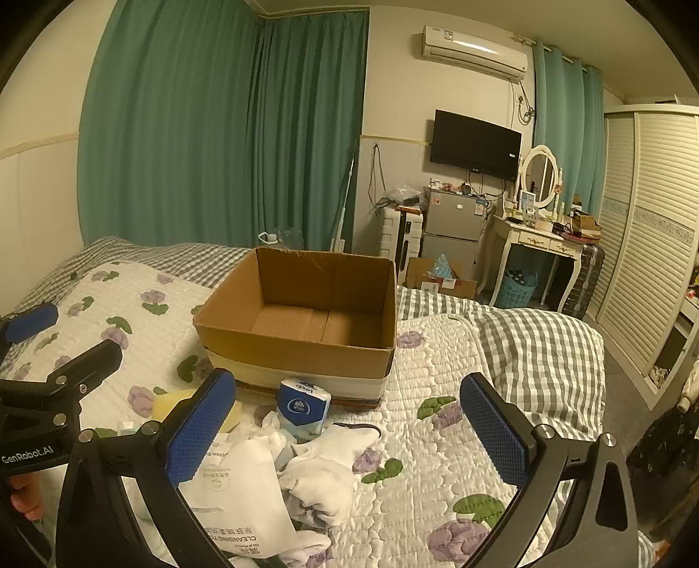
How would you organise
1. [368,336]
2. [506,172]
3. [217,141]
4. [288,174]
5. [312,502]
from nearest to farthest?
[312,502] → [368,336] → [217,141] → [506,172] → [288,174]

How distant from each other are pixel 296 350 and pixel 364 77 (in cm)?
225.2

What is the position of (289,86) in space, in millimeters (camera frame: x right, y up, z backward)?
(-494, 1738, -1738)

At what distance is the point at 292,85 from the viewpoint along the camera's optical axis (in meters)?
1.738

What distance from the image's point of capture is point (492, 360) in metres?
0.310

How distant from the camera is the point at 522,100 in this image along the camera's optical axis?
1437 millimetres

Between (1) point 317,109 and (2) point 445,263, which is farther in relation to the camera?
(1) point 317,109

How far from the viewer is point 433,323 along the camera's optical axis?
0.424 m

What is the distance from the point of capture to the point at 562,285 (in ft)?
5.614

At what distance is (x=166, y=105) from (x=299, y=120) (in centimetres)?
117.3

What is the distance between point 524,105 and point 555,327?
7.455 feet

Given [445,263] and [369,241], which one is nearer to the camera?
[445,263]

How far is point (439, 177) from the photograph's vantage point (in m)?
1.863

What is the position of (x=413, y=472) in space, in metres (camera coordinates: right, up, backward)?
(0.063, -0.174, -0.215)

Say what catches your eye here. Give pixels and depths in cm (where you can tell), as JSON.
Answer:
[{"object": "white cleansing towel pack", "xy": [238, 494]}, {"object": "open cardboard box", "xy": [302, 323], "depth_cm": 42.7}]

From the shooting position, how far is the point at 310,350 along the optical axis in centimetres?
25.4

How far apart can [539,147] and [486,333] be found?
2.122 m

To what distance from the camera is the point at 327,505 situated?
160 millimetres
